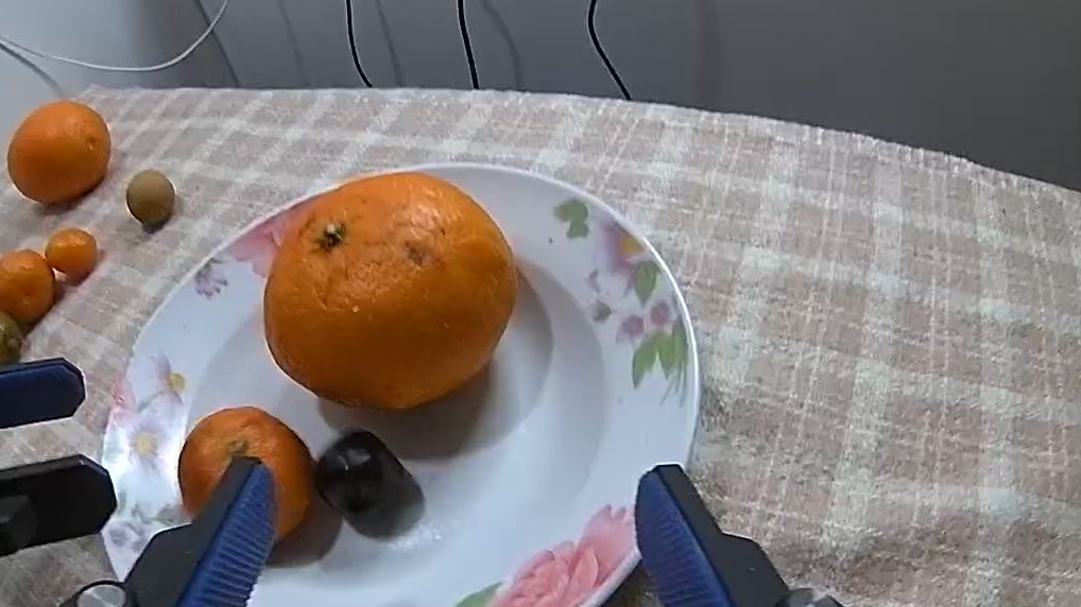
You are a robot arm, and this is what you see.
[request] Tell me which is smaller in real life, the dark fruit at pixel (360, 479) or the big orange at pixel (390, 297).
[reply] the dark fruit
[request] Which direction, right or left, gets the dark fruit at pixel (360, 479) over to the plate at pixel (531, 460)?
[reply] right
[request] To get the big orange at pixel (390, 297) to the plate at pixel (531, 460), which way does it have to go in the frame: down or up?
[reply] down
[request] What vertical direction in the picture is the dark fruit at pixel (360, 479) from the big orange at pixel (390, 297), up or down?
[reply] down
